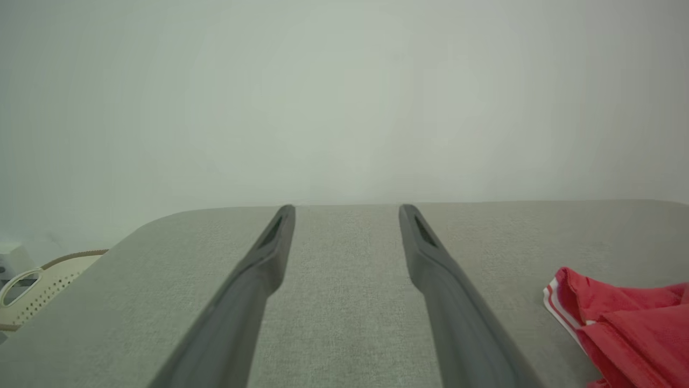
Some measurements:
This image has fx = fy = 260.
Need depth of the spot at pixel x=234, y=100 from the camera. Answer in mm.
530

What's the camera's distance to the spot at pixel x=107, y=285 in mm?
284

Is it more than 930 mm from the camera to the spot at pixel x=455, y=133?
no

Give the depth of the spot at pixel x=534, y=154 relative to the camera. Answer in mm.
591

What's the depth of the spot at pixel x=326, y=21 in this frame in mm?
486

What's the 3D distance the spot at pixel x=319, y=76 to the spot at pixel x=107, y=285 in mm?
457

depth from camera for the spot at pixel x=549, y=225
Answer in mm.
368

